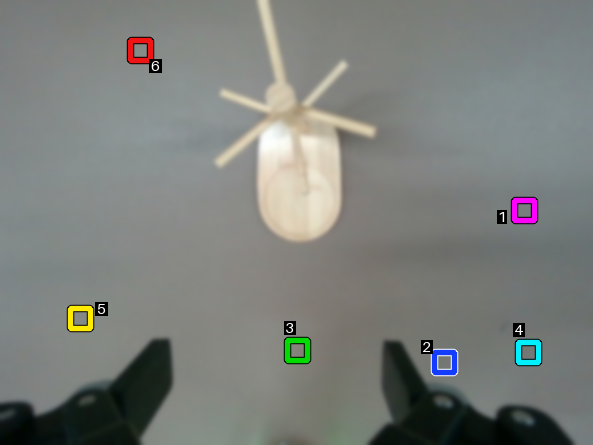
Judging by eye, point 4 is 64.1 centimeters from the camera.
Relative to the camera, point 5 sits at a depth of 67.1 centimeters.
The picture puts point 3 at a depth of 66.2 centimeters.
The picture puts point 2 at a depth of 65.3 centimeters.
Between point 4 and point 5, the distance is 82.8 centimeters.
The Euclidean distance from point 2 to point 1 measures 30.3 centimeters.
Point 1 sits 59.5 centimeters from the camera.
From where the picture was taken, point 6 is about 57.6 centimeters away.
